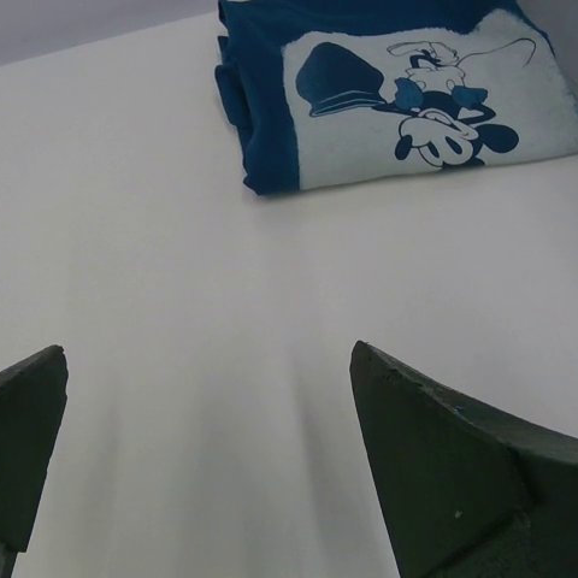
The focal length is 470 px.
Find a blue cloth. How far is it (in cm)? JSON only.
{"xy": [393, 71], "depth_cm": 32.6}
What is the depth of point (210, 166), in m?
0.351
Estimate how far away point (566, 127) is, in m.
0.300
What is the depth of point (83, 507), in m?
0.230
